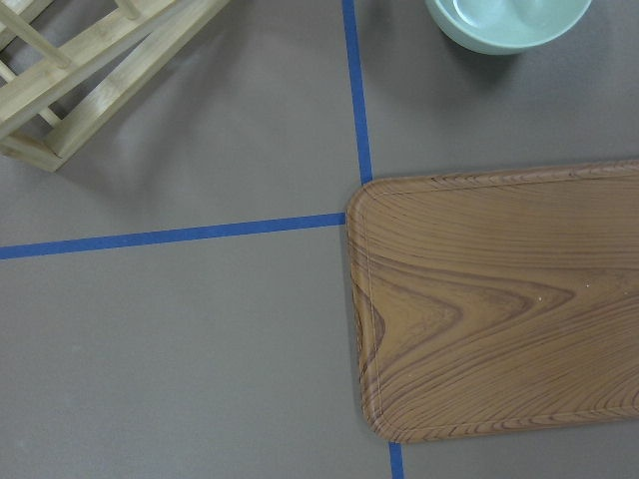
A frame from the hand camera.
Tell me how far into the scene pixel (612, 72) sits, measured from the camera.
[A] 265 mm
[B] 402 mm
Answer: [B] 402 mm
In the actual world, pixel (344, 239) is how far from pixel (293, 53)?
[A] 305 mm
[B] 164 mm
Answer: [B] 164 mm
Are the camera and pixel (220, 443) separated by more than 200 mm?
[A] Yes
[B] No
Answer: [A] Yes
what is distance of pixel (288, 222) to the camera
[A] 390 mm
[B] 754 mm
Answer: [A] 390 mm
